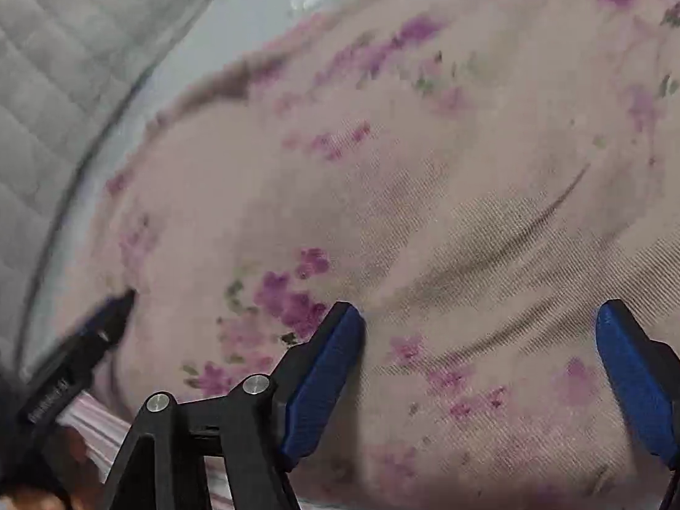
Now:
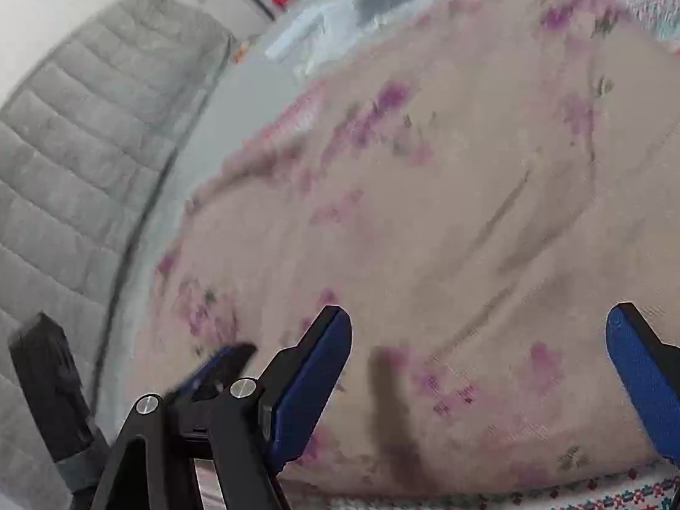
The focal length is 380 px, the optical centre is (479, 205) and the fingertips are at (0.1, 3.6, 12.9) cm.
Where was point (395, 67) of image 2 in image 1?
[424, 5]
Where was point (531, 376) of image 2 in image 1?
[566, 390]
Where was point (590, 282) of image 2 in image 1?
[644, 295]
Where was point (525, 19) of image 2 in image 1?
out of view
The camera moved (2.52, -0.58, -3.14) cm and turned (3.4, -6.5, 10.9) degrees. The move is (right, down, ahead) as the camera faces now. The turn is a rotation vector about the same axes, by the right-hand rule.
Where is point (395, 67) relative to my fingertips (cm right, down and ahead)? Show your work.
In image 1: (424, 5)
Lens distortion: too large to triangulate
Estimated depth ≈ 25.7 cm
Right of the camera ≈ -6.1 cm
Down from the camera ≈ -9.9 cm
Offset = (right, down, depth) − fingertips = (-6.1, -9.9, 25.7) − (0.1, 3.6, 12.9) = (-6.2, -13.5, 12.8) cm
Between the fingers? no
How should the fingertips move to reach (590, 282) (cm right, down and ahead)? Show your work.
In image 1: (644, 295)
Lens distortion: too large to triangulate
Estimated depth ≈ 11.8 cm
Right of the camera ≈ 3.6 cm
Down from the camera ≈ 2.5 cm
Offset = (right, down, depth) − fingertips = (3.6, 2.5, 11.8) − (0.1, 3.6, 12.9) = (3.5, -1.1, -1.1) cm
Between the fingers? maybe
